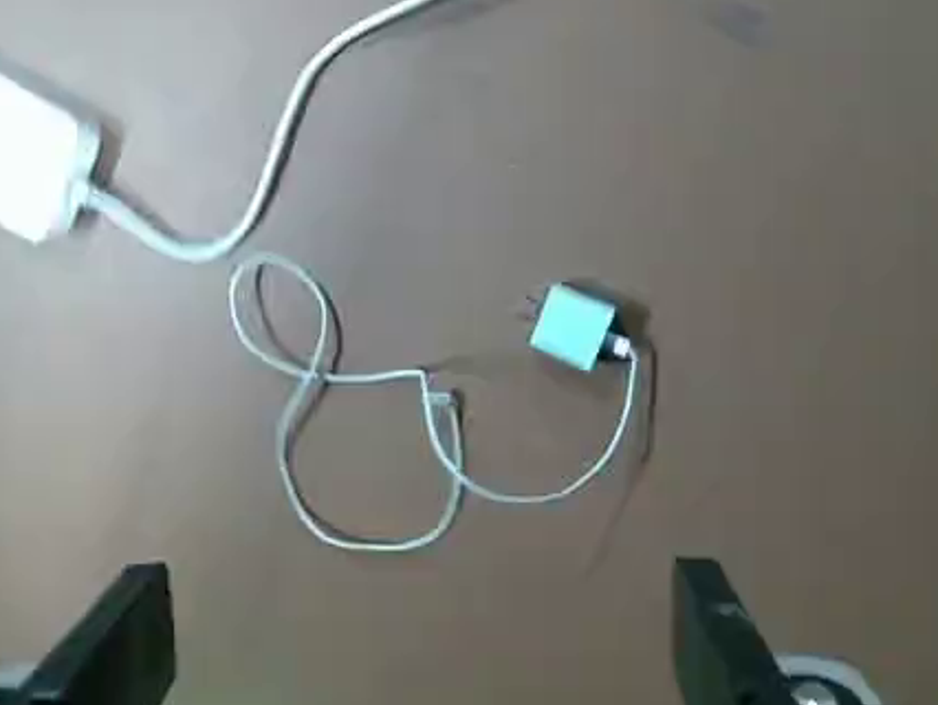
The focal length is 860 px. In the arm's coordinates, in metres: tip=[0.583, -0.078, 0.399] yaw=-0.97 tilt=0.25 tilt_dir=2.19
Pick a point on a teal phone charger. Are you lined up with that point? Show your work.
Teal phone charger: pixel (580, 329)
Going straight down, the gripper lands at: (623, 278)
Gap right in the image ≈ -0.023 m
Gap up in the image ≈ -0.029 m
Image right, in the arm's axes = (cos(yaw), sin(yaw)) = (cos(-0.97), sin(-0.97)) = (0.565, -0.825)
Image up, in the arm's axes = (-sin(yaw), cos(yaw)) = (0.825, 0.565)
Move = gap right · image right + gap up · image up = -0.023 · (0.565, -0.825) + (-0.029) · (0.825, 0.565) = (-0.037, 0.003) m
Target = tip + move = (0.583, -0.078) + (-0.037, 0.003) = (0.546, -0.075) m
Distance to move = √((-0.037)² + 0.003²) = 0.037 m
Lined up (within 0.02 m)? 0.037 ≥ 0.02, so no
